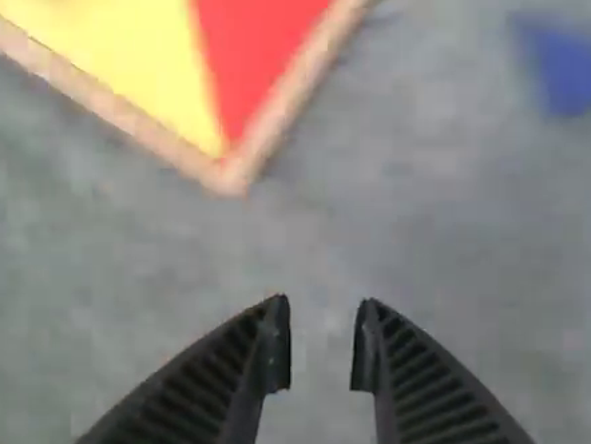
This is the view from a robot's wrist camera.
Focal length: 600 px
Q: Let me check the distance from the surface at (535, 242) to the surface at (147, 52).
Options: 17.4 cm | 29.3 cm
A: 17.4 cm
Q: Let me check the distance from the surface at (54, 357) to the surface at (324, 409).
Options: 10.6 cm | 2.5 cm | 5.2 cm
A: 10.6 cm
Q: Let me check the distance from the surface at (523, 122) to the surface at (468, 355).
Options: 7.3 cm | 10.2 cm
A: 10.2 cm
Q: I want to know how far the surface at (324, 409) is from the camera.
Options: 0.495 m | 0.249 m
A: 0.249 m
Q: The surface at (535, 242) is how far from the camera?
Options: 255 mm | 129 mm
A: 255 mm
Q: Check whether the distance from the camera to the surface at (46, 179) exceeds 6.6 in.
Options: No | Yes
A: Yes
